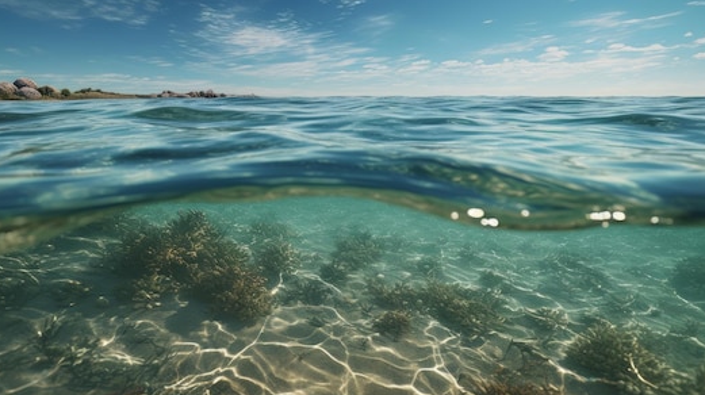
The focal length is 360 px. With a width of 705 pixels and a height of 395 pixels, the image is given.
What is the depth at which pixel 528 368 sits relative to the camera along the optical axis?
7.89 metres

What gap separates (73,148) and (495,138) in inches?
388

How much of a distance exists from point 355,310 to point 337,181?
4.35 metres

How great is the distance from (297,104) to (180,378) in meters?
14.4

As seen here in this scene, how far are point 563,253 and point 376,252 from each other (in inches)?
382

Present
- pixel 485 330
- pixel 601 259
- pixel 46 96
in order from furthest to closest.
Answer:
pixel 46 96 > pixel 601 259 > pixel 485 330

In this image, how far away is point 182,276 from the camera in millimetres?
10026

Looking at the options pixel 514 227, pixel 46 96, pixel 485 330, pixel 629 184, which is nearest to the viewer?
pixel 629 184

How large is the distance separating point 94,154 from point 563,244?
86.4 ft

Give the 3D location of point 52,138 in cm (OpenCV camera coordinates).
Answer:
(-756, -147, 902)

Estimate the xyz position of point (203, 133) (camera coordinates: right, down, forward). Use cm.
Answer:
(-395, -169, 962)

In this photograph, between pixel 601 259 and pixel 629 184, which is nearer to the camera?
pixel 629 184

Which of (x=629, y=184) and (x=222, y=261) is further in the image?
(x=222, y=261)

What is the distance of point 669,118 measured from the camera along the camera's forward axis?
11609 mm

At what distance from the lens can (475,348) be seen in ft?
28.1

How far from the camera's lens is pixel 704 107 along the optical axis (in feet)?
49.6

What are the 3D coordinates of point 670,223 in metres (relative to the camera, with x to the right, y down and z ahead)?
(6.26, 0.53, 7.37)

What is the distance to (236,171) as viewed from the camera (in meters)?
6.97

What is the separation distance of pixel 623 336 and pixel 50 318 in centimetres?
1323

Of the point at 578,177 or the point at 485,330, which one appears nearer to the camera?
the point at 578,177

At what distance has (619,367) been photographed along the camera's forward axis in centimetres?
784

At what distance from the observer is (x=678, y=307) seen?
13186 millimetres

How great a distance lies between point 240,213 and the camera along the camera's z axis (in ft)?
91.3
